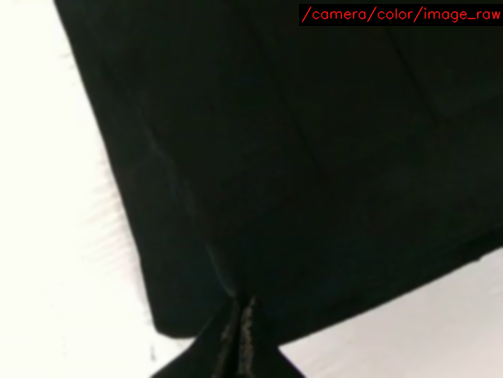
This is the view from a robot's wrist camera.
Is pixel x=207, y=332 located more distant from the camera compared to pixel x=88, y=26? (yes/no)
no
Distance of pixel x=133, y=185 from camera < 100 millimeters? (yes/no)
no
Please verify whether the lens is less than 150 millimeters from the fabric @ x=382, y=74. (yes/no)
no
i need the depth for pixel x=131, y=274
about 256 millimeters
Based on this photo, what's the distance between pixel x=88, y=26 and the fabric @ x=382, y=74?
about 114 millimeters
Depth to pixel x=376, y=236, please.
about 242 millimeters
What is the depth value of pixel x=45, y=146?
about 235 millimeters
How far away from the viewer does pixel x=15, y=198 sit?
about 239 millimeters
